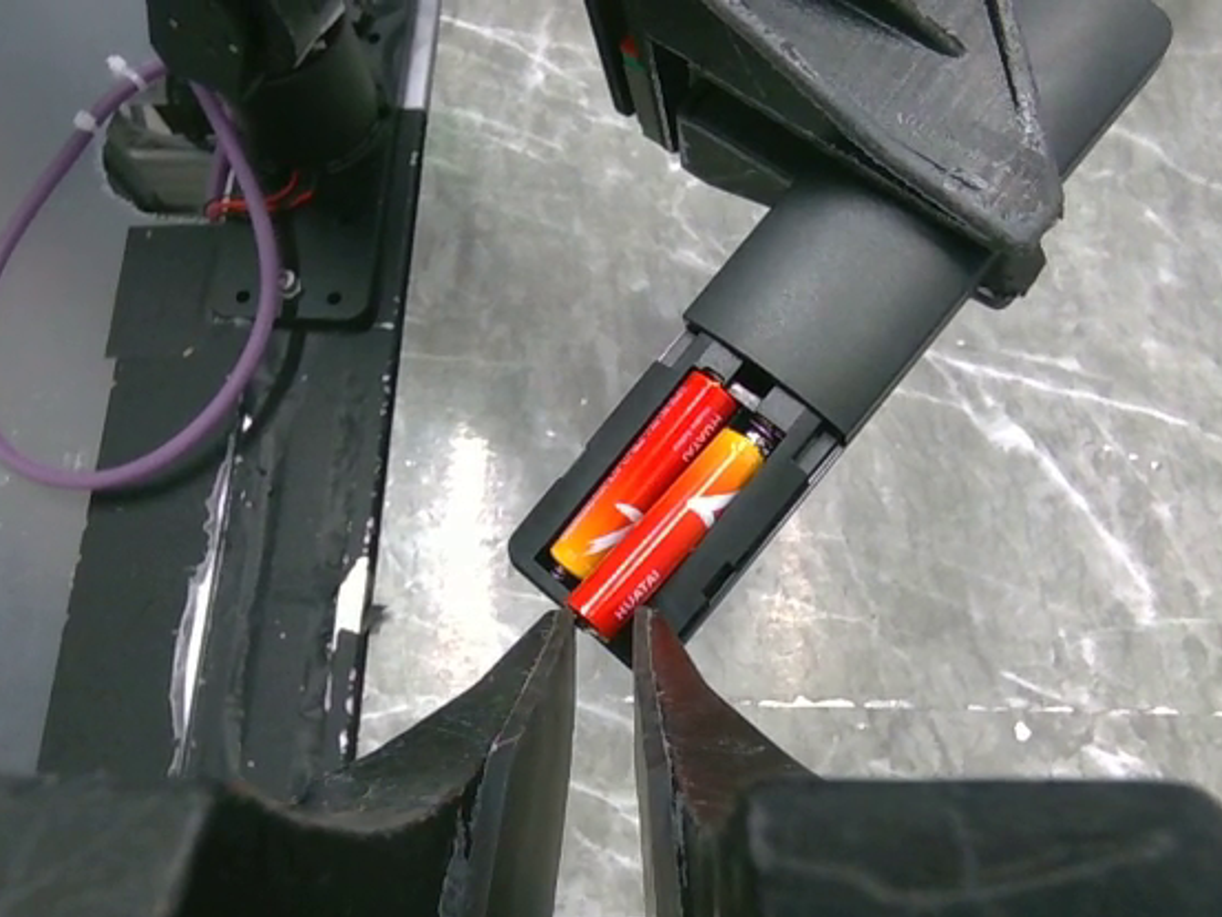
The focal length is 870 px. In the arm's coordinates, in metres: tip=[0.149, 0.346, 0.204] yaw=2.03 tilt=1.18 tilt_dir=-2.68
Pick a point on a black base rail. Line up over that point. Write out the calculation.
Black base rail: at (241, 443)
Where the gripper would land: (601, 632)
Error right in the image ≈ -0.163 m
Error up in the image ≈ 0.114 m
Image right, in the arm's axes = (cos(yaw), sin(yaw)) = (cos(2.03), sin(2.03)) = (-0.443, 0.896)
Image up, in the arm's axes = (-sin(yaw), cos(yaw)) = (-0.896, -0.443)
Move = error right · image right + error up · image up = -0.163 · (-0.443, 0.896) + 0.114 · (-0.896, -0.443) = (-0.030, -0.197) m
Target = tip + move = (0.149, 0.346) + (-0.030, -0.197) = (0.119, 0.149) m
Distance to move = √((-0.030)² + (-0.197)²) = 0.199 m
Lined up to begin with (within 0.02 m)? 0.199 ≥ 0.02, so no
